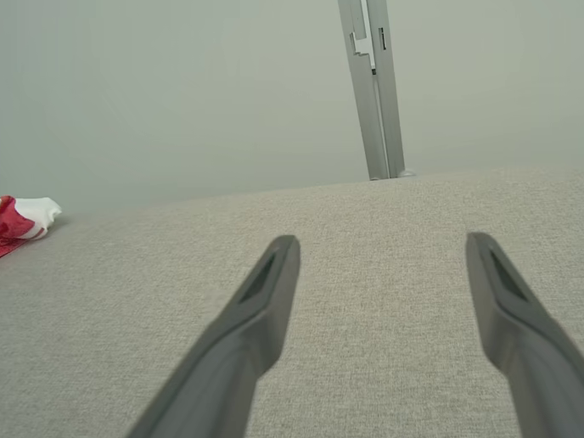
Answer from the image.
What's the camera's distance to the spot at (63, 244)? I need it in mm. roughly 495 mm
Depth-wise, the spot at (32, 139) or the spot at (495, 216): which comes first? the spot at (495, 216)
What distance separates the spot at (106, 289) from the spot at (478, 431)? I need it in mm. roughly 314 mm
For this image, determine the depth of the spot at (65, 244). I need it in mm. roughly 497 mm
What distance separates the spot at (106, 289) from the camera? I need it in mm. roughly 384 mm
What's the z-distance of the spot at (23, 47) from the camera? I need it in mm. roughly 792 mm
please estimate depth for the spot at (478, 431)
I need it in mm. roughly 194 mm
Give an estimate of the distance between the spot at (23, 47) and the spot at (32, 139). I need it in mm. roughly 172 mm
